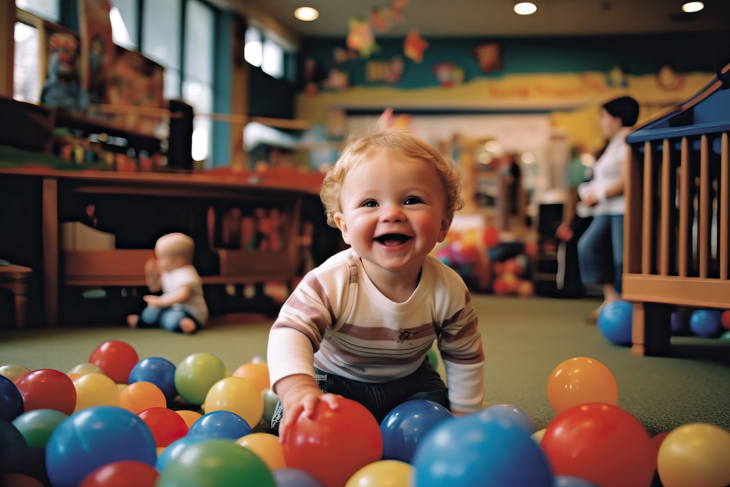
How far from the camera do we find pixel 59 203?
2.51 m

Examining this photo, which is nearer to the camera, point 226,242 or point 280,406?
point 280,406

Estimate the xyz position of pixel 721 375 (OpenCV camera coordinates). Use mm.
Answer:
(1017, 376, 1663)

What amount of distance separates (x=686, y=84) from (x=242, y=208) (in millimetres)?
5488

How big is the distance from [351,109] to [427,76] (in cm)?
98

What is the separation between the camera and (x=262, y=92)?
6559mm

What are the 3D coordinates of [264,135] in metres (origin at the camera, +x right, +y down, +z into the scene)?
(-1.14, -1.22, 6.58)

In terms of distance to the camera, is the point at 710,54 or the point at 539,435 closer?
the point at 539,435

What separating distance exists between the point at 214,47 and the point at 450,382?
557 cm

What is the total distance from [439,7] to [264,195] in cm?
387

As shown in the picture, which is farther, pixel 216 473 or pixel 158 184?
pixel 158 184

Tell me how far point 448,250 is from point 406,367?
4.08 metres

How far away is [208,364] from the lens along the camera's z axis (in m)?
1.29

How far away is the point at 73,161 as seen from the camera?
271 centimetres

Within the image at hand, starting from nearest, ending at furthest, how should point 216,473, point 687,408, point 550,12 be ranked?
1. point 216,473
2. point 687,408
3. point 550,12

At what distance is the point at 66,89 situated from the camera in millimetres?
3383

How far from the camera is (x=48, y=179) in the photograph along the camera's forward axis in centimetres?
246

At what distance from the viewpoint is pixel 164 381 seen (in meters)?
1.29

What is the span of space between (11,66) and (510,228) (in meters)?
4.03

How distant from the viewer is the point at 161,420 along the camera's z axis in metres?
0.95

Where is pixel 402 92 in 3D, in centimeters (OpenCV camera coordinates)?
(45, -179, 692)

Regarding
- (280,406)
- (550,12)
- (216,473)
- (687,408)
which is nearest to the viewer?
(216,473)

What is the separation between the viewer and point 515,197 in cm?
544
